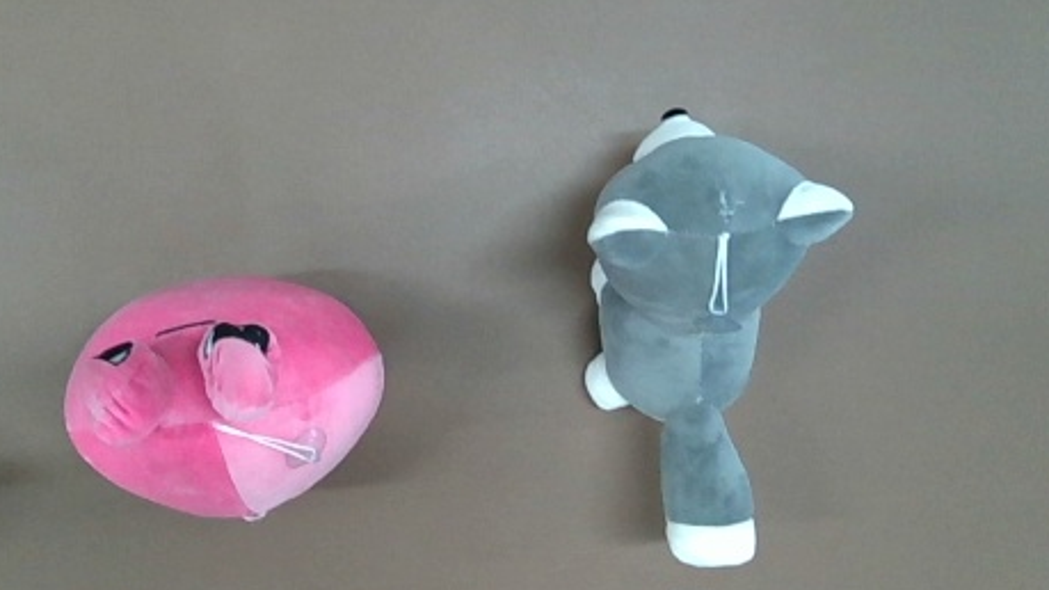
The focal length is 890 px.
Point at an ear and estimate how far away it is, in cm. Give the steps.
Position in the image: (817, 209)
Opposite edges: (787, 237), (834, 190)
Size in the image = sqrt((834 - 787)^2 + (237 - 190)^2) = 66 px
Real size ≈ 3.3 cm
Depth = focal length * real size / size in the image = 890 * 3.3 / 66 = 44.5 cm
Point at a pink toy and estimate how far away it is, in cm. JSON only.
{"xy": [218, 396], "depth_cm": 43.5}
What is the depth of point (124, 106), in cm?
60.5
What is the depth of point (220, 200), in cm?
61.2
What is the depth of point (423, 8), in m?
0.60
